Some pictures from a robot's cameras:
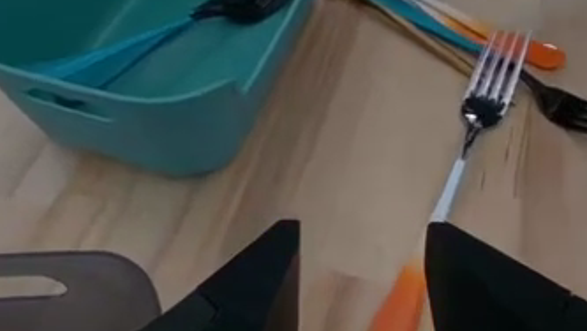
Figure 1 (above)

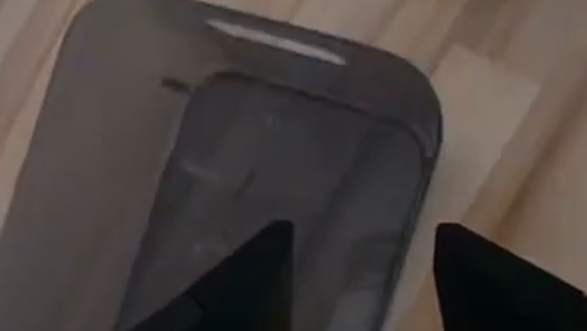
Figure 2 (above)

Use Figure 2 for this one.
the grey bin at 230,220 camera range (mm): 271
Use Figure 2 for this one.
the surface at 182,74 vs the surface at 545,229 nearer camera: surface at 545,229
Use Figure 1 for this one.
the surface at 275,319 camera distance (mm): 77
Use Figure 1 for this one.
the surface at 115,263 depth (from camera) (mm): 190
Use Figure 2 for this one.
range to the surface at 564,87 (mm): 231
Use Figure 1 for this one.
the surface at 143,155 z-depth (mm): 286
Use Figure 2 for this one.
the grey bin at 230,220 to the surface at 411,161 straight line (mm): 89
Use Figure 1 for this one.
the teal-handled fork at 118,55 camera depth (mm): 326
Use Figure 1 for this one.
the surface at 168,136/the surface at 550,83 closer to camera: surface at 168,136
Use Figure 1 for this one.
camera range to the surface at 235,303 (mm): 72
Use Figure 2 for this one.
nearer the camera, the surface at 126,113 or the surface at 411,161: surface at 411,161
